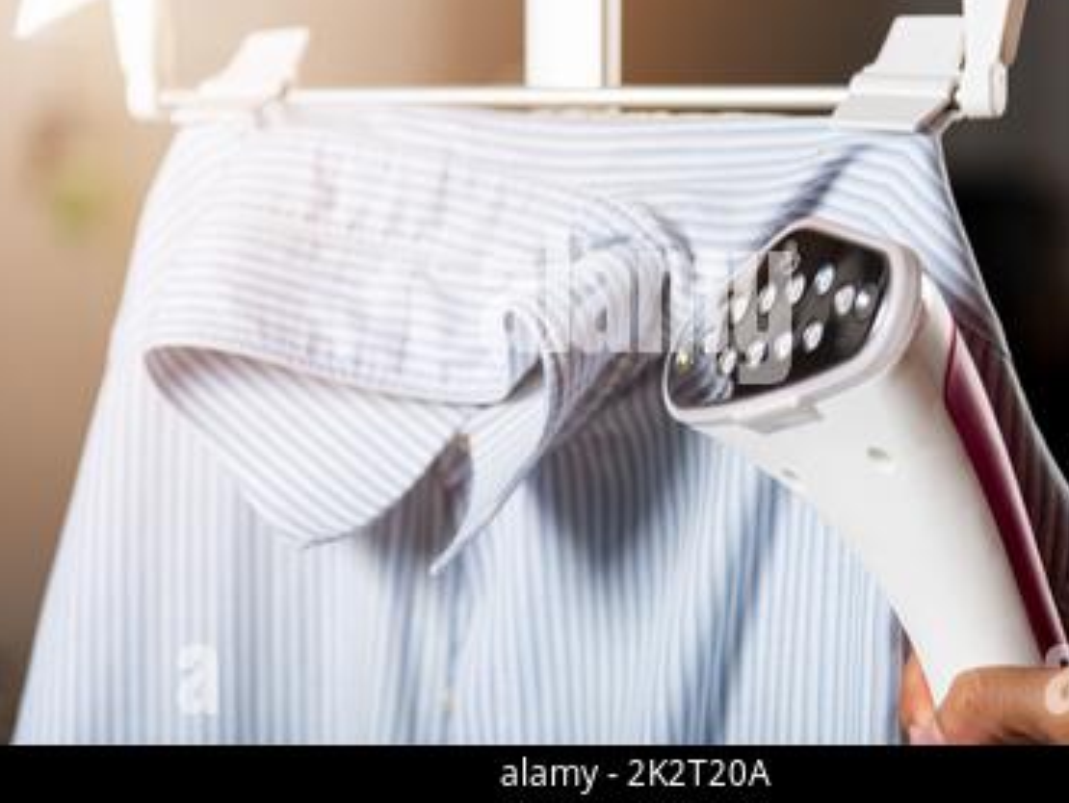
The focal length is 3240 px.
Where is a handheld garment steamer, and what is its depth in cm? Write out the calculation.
Pixel: (879, 437)
Endpoints: (752, 264), (1035, 662)
Apparent span = sqrt((1035 - 752)^2 + (662 - 264)^2) = 488 px
True span: about 17.1 cm
Distance from the camera = focal length * true span / apparent span = 3240 * 17.1 / 488 = 113.5 cm
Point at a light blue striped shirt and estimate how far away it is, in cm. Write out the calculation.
Pixel: (478, 440)
Endpoints: (70, 509), (1006, 371)
Apparent span = sqrt((1006 - 70)^2 + (509 - 371)^2) = 946 px
True span: about 37.7 cm
Distance from the camera = focal length * true span / apparent span = 3240 * 37.7 / 946 = 129.1 cm
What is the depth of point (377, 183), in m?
1.303
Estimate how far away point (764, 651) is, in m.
1.276
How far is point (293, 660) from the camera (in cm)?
137.7
